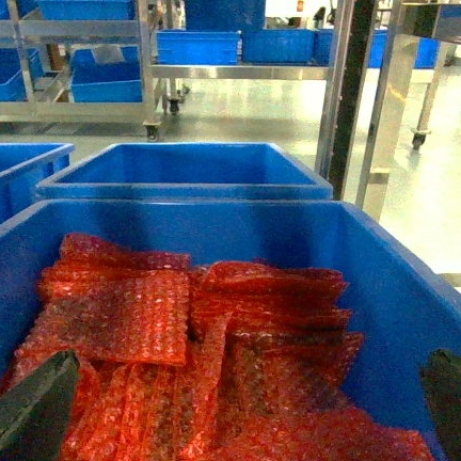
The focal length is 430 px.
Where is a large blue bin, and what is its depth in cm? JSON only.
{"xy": [237, 170], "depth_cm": 92.7}
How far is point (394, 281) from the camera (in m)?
0.323
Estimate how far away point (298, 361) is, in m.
0.377
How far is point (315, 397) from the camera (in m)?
0.341
